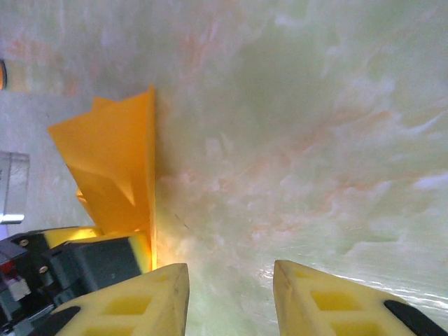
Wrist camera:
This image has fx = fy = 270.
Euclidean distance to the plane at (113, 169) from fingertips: 17 cm
